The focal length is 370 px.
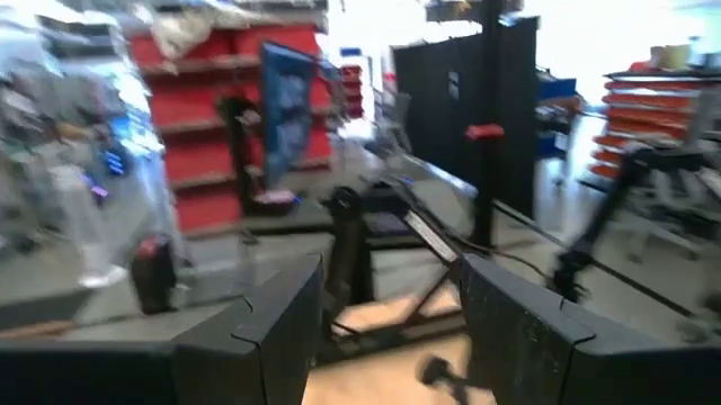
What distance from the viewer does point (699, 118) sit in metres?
2.446

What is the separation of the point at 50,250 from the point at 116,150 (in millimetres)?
1627

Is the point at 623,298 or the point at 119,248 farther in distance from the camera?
the point at 119,248

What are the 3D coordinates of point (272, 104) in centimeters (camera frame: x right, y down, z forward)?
(-26.1, -29.2, 103.9)

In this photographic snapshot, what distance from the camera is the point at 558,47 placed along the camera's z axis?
12.639ft

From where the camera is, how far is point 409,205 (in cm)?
57.8

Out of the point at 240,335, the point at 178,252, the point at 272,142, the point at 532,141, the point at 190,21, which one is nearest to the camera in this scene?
the point at 240,335

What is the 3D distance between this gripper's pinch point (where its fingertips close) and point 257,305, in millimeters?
50

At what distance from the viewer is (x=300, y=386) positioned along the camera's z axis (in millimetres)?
81

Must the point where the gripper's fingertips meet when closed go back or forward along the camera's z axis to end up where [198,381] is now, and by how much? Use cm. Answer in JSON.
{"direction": "back", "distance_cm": 7.1}

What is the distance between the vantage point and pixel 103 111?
4328 millimetres

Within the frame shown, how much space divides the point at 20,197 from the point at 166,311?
8.145 ft

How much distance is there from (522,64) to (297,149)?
2.445m

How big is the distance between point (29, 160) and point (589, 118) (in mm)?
6014

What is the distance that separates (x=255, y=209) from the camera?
120.7 centimetres

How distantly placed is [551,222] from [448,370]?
320.8cm

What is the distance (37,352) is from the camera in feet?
0.113

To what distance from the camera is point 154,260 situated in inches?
89.88

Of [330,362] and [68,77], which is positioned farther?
[68,77]

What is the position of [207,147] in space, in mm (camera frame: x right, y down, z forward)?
(-972, -365, 2269)

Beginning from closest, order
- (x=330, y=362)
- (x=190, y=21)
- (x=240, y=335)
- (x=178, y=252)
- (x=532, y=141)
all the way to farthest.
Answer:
1. (x=240, y=335)
2. (x=330, y=362)
3. (x=190, y=21)
4. (x=178, y=252)
5. (x=532, y=141)

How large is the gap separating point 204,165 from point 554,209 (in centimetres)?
320.9

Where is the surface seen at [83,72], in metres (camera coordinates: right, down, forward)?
(-3.196, -1.530, 4.123)

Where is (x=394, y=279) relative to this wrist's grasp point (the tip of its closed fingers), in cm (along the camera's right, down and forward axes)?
(21.4, 50.8, 252.1)

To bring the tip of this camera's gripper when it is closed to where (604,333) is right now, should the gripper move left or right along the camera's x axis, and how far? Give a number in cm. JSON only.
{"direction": "right", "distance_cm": 3.0}

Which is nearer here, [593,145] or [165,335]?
[165,335]

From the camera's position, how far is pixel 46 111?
3969 mm
